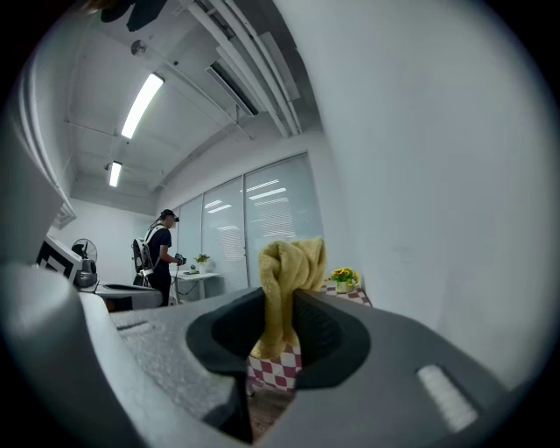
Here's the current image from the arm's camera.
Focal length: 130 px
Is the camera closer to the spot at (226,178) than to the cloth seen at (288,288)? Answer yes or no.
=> no
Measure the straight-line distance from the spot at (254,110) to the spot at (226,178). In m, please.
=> Around 1.22 m, point to point.
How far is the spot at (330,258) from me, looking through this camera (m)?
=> 1.33 m from the camera.
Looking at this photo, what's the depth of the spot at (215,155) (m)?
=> Depth: 2.52 m.
